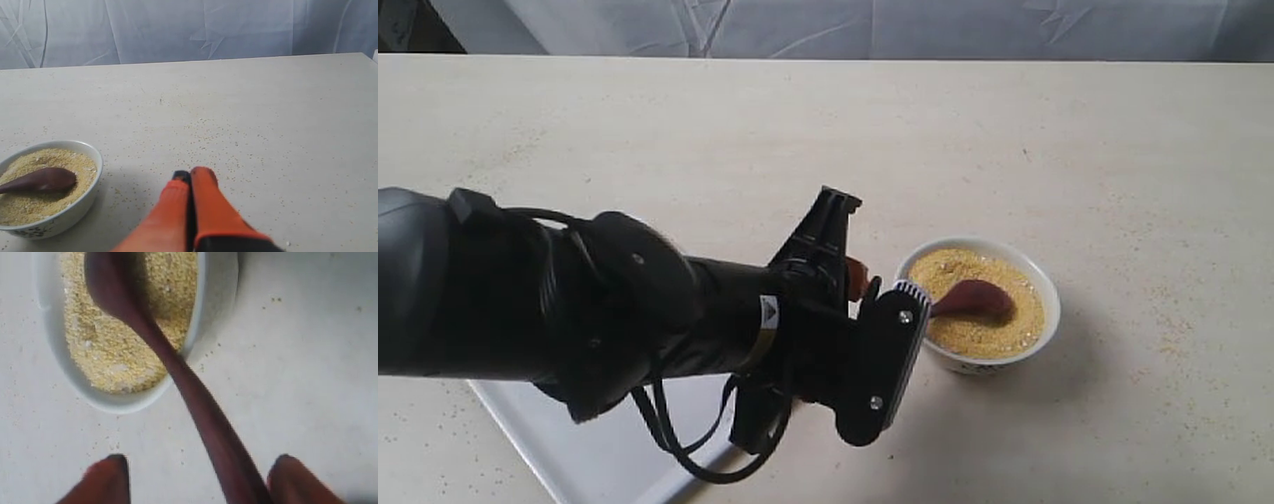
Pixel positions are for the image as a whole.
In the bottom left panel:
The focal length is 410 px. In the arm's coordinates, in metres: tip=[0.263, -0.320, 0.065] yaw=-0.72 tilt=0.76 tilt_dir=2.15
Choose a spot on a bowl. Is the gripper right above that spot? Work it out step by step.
Bowl: pixel (212, 276)
Going straight down, the gripper lands at: (322, 428)
Offset right in the image ≈ -0.022 m
Offset up in the image ≈ 0.061 m
Image right, in the arm's axes = (cos(yaw), sin(yaw)) = (cos(-0.72), sin(-0.72)) = (0.752, -0.659)
Image up, in the arm's axes = (-sin(yaw), cos(yaw)) = (0.659, 0.752)
Move = offset right × image right + offset up × image up = -0.022 × (0.752, -0.659) + 0.061 × (0.659, 0.752) = (0.024, 0.060) m
Goal = tip + move = (0.263, -0.320) + (0.024, 0.060) = (0.287, -0.260) m
Length of the move = √(0.024² + 0.060²) = 0.065 m
Lined up (within 0.02 m)? 0.065 ≥ 0.02, so no
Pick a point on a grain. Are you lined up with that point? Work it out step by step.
Grain: pixel (100, 343)
Going straight down, the gripper lands at: (322, 428)
Offset right in the image ≈ -0.092 m
Offset up in the image ≈ 0.032 m
Image right, in the arm's axes = (cos(yaw), sin(yaw)) = (cos(-0.72), sin(-0.72)) = (0.752, -0.659)
Image up, in the arm's axes = (-sin(yaw), cos(yaw)) = (0.659, 0.752)
Move = offset right × image right + offset up × image up = -0.092 × (0.752, -0.659) + 0.032 × (0.659, 0.752) = (-0.048, 0.085) m
Goal = tip + move = (0.263, -0.320) + (-0.048, 0.085) = (0.215, -0.235) m
Length of the move = √((-0.048)² + 0.085²) = 0.098 m
Lined up (within 0.02 m)? 0.098 ≥ 0.02, so no
